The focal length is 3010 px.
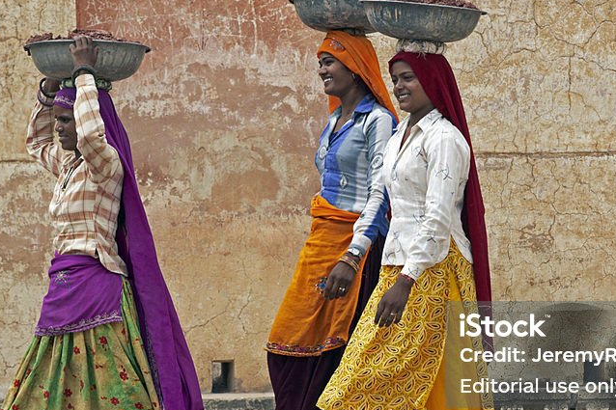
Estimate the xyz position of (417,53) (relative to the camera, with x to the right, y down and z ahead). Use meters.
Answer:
(0.40, -0.56, 11.02)

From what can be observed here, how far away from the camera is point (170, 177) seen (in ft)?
55.5

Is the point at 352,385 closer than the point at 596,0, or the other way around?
the point at 352,385

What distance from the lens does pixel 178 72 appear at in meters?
17.0

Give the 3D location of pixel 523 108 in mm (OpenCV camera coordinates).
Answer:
(1219, -545, 16978)

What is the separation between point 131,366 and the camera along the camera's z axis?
11355 millimetres

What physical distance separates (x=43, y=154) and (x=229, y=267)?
189 inches

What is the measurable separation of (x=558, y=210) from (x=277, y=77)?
5.78ft

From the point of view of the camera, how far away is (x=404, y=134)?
11.1 metres

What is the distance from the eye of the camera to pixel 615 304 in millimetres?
17113

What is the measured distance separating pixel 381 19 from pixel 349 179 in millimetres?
1116

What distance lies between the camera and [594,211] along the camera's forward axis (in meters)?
17.0

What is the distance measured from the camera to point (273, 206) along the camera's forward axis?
17.0 meters

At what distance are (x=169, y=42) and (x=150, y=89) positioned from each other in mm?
283

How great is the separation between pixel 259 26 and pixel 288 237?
1.21 metres

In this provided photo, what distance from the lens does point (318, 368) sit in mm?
11985

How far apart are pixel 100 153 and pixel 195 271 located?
5.65 m

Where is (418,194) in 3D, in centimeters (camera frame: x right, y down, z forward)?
(40, -4, 1085)

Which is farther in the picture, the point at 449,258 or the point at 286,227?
the point at 286,227

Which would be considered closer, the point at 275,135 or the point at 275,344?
the point at 275,344

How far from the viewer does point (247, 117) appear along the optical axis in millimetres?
17014
